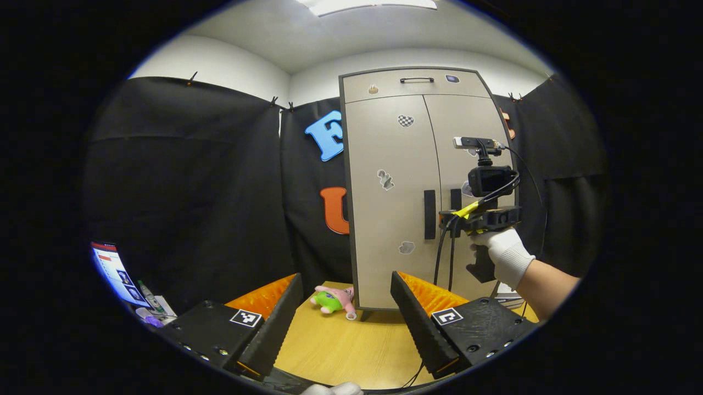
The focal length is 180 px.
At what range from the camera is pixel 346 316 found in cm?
61.8

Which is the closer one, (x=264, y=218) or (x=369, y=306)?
(x=369, y=306)

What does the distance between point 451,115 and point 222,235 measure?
109.1 cm

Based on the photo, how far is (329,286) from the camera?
38.58 inches

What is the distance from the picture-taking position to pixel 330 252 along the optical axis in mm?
1035

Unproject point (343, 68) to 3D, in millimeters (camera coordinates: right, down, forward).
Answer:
(-53, -1390, 1184)

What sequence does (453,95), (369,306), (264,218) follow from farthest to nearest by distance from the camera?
(264,218) > (369,306) > (453,95)

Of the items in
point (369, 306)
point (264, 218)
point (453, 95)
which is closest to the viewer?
point (453, 95)

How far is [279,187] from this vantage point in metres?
0.995

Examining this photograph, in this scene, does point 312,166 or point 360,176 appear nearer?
point 360,176

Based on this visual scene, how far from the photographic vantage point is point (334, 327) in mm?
555

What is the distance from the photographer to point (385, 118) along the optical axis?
44.8cm

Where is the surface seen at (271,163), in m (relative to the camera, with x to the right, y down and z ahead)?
(-0.461, -0.250, 0.952)

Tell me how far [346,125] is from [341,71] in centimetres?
129.7

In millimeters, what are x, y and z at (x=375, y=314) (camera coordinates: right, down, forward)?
(118, 571, 623)

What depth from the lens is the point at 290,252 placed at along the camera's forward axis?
103.2 cm

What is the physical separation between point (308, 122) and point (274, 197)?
1.870ft

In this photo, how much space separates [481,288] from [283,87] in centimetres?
215.7

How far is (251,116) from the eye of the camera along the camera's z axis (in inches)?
32.24

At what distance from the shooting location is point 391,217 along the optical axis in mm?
465

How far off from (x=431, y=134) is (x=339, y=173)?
25.23 inches
